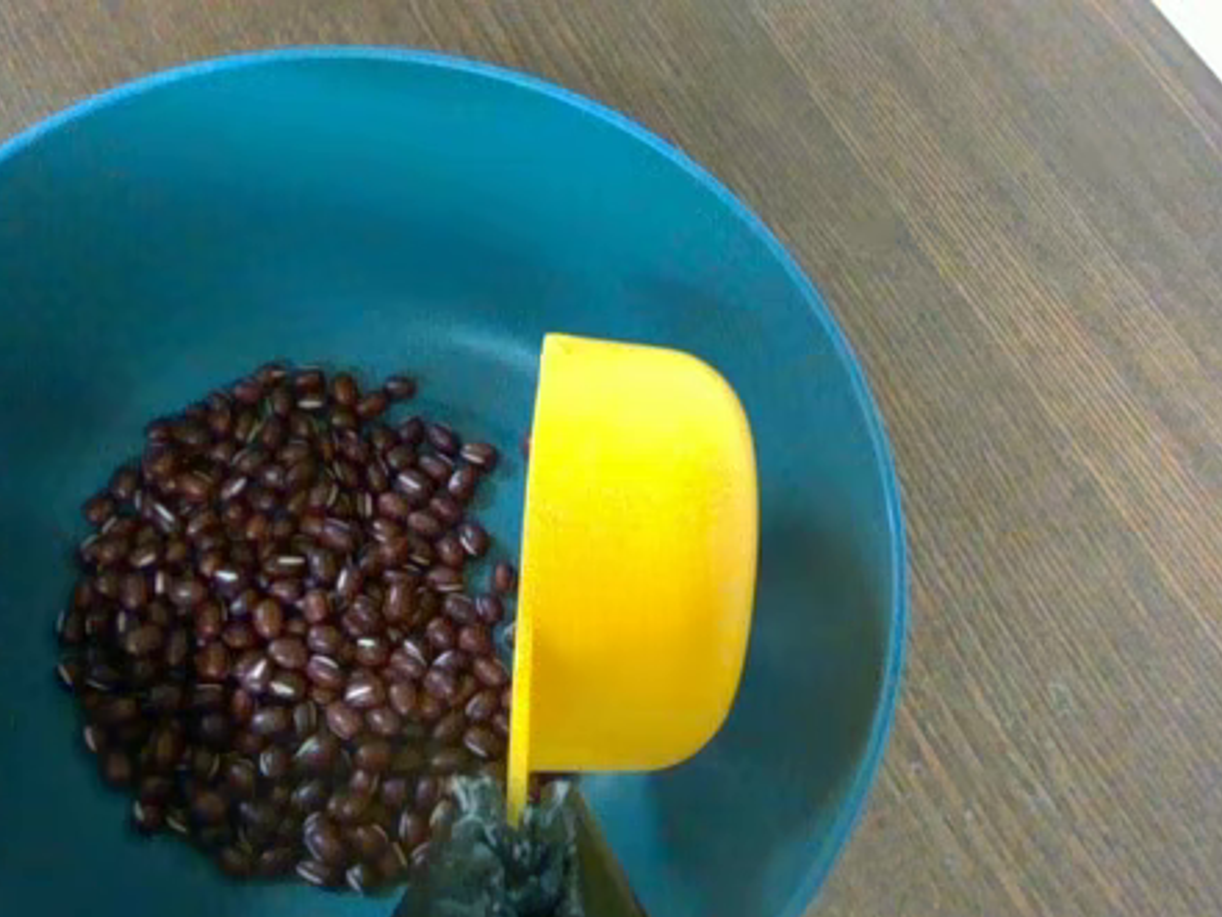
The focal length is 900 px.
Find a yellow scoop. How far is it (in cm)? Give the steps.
Pixel: (641, 455)
Opposite edges: (623, 768), (653, 348)
Size in the image = √((653 − 623)² + (768 − 348)²) = 421 px
Physical size ≈ 5.4 cm
Depth = focal length × physical size ÷ size in the image = 900 × 5.4 ÷ 421 = 11.5 cm
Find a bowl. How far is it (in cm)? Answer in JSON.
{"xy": [378, 211], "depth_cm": 18.7}
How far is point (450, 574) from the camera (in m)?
0.19
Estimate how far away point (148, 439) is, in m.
0.19
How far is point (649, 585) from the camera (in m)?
0.10
